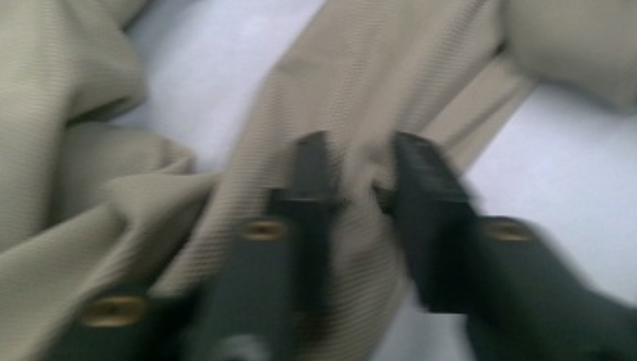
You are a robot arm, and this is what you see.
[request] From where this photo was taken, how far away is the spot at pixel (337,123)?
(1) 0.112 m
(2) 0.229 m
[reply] 1
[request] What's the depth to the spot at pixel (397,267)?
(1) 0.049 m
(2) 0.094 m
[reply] 2
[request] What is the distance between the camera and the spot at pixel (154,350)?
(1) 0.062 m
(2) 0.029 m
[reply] 1
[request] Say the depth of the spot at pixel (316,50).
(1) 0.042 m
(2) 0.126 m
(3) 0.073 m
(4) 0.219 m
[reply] 2
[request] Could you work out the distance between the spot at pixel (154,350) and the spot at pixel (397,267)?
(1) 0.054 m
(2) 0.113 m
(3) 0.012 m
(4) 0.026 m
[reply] 1
